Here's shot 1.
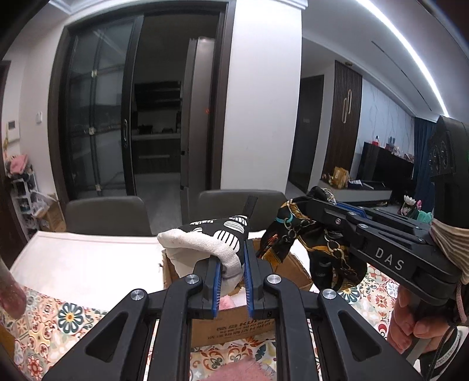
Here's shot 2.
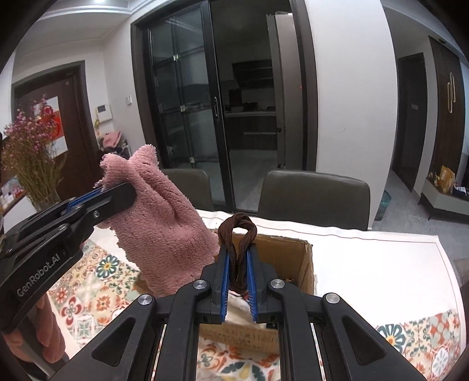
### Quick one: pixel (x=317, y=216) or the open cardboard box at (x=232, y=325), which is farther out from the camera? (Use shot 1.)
The open cardboard box at (x=232, y=325).

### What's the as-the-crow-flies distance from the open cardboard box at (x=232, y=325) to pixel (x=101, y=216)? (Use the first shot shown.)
22.6 in.

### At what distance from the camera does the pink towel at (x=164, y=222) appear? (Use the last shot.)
5.4 in.

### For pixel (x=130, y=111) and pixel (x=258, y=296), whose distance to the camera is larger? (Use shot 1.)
Pixel (x=130, y=111).

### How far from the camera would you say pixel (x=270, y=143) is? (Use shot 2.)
122.6 in.

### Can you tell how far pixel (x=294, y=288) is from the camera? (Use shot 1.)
2.6 in.

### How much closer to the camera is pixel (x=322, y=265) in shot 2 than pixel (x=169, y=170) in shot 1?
109.2 in.

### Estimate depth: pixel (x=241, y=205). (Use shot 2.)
75.3 in.

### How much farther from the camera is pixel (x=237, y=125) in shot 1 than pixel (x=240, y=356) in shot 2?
40.0 in.

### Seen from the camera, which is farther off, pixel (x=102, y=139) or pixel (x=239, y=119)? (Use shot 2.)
Pixel (x=239, y=119).

